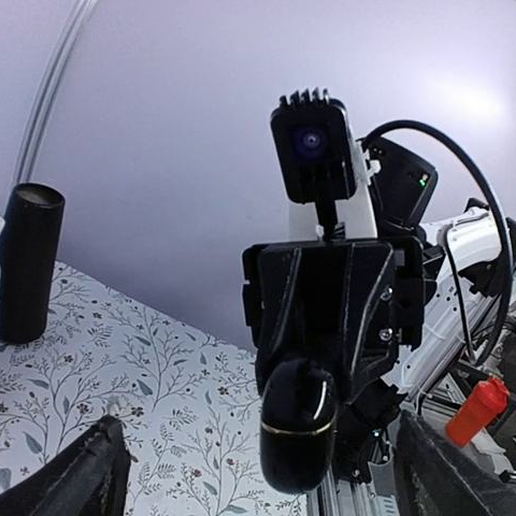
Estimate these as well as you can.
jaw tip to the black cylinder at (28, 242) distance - 403 millimeters
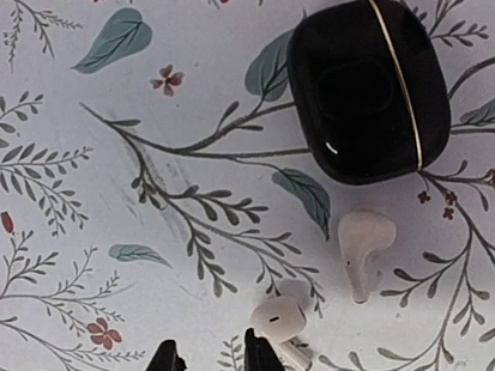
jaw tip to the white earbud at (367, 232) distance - 63 millimeters
